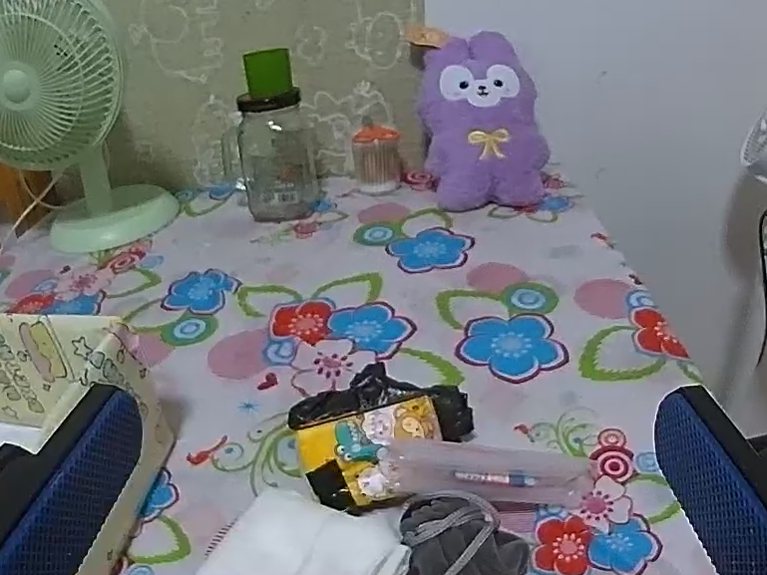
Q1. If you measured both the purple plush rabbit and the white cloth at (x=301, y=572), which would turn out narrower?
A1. The white cloth.

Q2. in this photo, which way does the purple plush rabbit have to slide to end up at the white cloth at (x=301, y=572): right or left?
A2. Left.

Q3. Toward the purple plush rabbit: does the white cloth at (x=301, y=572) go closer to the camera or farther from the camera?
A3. Farther.

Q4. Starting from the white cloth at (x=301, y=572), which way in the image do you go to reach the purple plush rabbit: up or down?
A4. Up.

